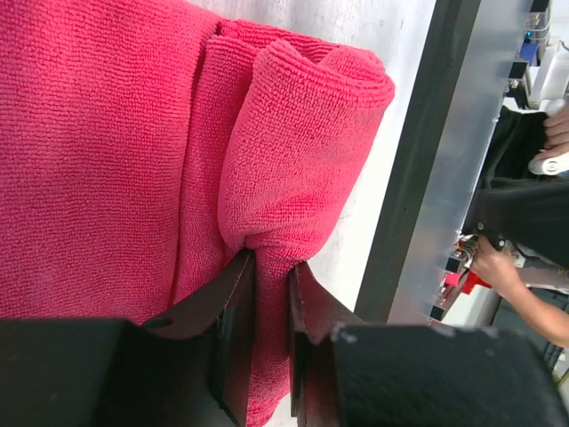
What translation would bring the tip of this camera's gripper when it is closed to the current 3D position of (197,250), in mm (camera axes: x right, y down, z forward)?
(-28, -4, -14)

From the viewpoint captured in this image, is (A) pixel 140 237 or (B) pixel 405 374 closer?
(B) pixel 405 374

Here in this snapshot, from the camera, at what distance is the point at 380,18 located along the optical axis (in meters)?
0.218

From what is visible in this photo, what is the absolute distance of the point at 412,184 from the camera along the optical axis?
382 mm

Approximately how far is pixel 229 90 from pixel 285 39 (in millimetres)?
30

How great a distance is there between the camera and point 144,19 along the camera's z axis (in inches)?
3.78

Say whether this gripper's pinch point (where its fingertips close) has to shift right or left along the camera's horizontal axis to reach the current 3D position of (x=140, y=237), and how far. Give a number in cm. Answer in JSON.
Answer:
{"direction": "left", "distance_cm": 4.3}

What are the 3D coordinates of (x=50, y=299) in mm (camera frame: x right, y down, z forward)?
(-66, 23, 98)

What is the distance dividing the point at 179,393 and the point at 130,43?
0.089 meters

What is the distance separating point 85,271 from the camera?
0.105m

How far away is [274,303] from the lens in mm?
126

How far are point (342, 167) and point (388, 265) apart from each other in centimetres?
30.7

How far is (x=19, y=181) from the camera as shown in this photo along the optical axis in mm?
84

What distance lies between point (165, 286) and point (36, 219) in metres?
0.054

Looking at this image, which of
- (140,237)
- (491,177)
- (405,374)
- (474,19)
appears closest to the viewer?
(405,374)

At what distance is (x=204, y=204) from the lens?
5.08 inches

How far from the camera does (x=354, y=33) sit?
199mm

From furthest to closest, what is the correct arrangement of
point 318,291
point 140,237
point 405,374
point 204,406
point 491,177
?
point 491,177, point 140,237, point 318,291, point 204,406, point 405,374

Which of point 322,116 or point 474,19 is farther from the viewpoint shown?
point 474,19

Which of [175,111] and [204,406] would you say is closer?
[204,406]

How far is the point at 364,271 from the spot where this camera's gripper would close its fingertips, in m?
0.211

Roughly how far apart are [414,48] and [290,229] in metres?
0.229

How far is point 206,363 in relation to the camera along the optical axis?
0.062 m

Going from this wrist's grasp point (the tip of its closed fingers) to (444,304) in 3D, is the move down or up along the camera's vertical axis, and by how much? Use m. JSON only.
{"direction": "down", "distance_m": 0.191}

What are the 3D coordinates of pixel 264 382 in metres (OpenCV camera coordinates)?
(-0.007, 0.061, 0.130)

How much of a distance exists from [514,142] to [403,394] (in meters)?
1.146

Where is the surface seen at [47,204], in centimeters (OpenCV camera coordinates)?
(-6.2, -0.4, 9.1)
